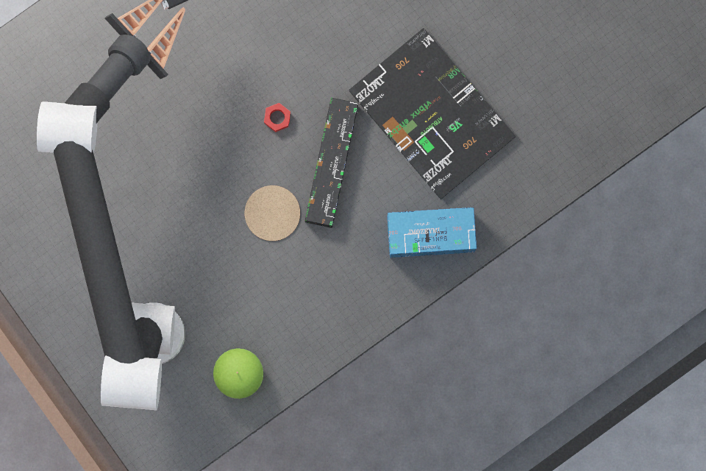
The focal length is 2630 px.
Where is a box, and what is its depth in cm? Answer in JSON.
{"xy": [331, 163], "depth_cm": 410.0}
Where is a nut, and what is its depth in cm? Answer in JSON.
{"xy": [280, 109], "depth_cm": 412.2}
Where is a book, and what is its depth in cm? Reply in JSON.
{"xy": [432, 113], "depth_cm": 412.8}
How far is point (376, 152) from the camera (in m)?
4.137
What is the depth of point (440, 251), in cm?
405.8
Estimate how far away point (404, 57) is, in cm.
413.6
